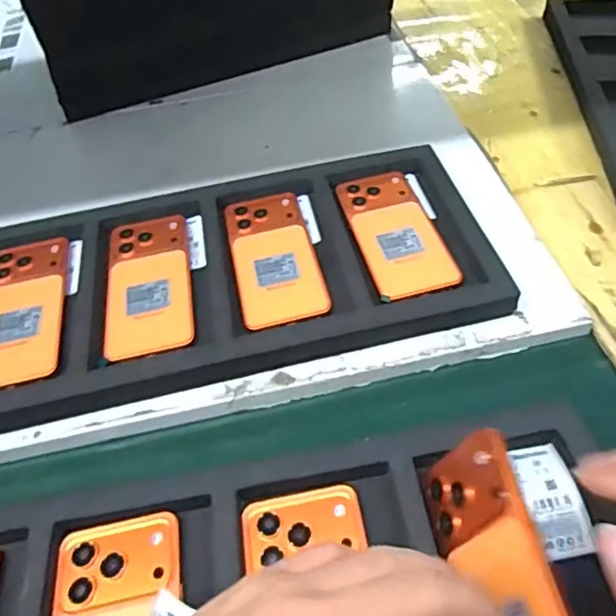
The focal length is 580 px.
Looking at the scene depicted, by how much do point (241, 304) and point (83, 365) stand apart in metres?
0.13

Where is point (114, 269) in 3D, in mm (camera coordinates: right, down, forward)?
(-180, -38, 551)

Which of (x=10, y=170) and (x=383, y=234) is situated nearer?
(x=383, y=234)

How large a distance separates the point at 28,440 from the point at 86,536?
4.65 inches

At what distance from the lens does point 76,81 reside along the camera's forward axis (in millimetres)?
721

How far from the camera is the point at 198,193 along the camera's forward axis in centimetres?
59.7

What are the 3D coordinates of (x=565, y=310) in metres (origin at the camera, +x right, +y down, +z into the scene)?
(0.220, 0.001, 0.495)

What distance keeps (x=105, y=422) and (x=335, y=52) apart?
0.59 meters

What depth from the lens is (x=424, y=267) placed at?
51.7cm

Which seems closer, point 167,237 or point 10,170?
point 167,237

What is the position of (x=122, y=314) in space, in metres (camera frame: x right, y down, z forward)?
(-0.160, 0.004, 0.514)

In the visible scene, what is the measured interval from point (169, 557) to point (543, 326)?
0.33 m

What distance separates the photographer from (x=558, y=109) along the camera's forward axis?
2.314 feet

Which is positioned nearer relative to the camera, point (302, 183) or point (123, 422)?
point (123, 422)

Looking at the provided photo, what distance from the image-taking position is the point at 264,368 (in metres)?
0.48

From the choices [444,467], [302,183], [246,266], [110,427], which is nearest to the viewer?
[444,467]

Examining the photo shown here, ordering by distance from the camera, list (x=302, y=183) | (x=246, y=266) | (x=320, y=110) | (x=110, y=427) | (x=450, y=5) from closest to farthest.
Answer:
(x=110, y=427) → (x=246, y=266) → (x=302, y=183) → (x=320, y=110) → (x=450, y=5)

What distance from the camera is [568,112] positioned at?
0.70 meters

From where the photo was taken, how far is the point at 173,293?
20.74 inches

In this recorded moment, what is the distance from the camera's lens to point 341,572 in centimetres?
24.8

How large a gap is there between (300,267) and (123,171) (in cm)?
31.2

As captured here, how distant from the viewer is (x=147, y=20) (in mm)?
712

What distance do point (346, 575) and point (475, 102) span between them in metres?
0.63
